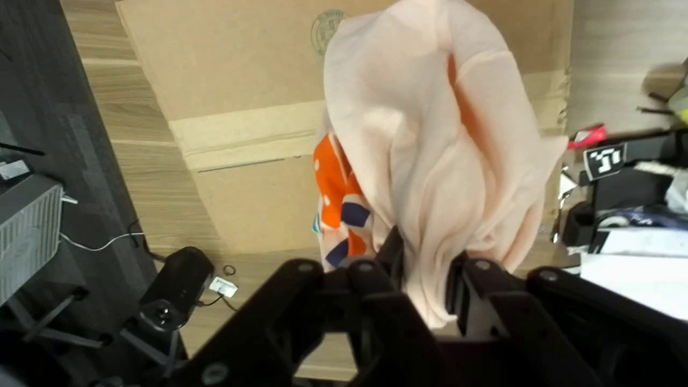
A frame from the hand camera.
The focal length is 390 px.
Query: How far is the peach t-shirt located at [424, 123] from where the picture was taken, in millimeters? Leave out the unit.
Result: 150
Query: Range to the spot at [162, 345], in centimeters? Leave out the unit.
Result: 221
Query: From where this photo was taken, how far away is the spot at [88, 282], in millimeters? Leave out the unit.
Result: 2114
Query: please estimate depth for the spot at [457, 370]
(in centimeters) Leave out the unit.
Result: 8
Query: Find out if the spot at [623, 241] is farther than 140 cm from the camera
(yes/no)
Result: No
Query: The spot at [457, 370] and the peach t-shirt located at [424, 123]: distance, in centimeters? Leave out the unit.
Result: 10
